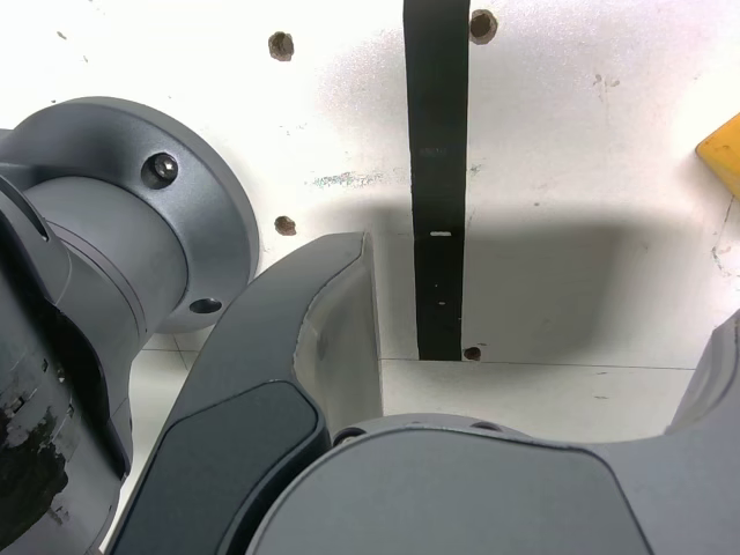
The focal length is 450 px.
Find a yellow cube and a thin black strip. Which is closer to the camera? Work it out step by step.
Yellow cube: at (724, 152), depth ≈ 13.9 cm
Thin black strip: at (437, 172), depth ≈ 16.4 cm
Depths: 13.9 < 16.4
Closer: yellow cube
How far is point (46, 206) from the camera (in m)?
0.14
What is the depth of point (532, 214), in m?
0.17
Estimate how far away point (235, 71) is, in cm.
15.3
